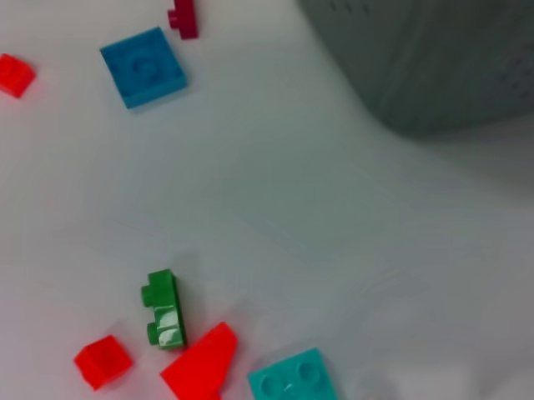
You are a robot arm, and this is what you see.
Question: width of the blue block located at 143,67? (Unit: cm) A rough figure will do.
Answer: Around 3 cm.

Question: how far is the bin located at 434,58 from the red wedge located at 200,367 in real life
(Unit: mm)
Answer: Around 148 mm.

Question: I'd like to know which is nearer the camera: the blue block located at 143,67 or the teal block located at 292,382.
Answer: The teal block.

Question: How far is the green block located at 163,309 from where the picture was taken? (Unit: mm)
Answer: Around 207 mm.

